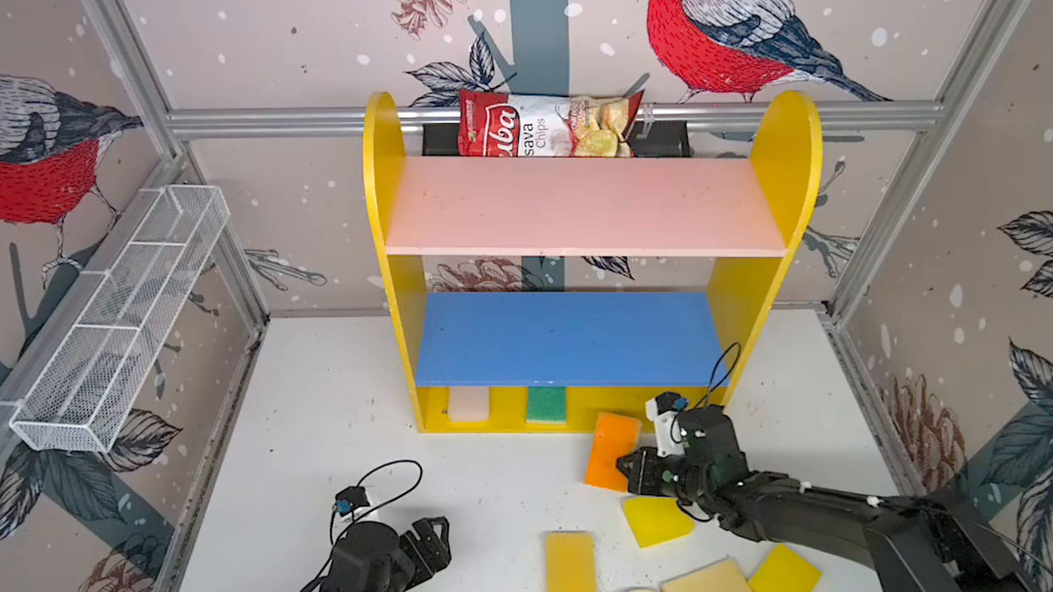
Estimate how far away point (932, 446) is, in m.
1.004
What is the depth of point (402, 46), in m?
0.889
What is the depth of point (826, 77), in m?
0.928
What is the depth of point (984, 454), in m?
0.891
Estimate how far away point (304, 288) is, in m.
1.227
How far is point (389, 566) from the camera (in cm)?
65.4
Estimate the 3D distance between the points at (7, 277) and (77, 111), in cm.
25.0
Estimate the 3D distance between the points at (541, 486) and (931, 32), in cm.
88.2
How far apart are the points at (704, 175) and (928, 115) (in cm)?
41.2
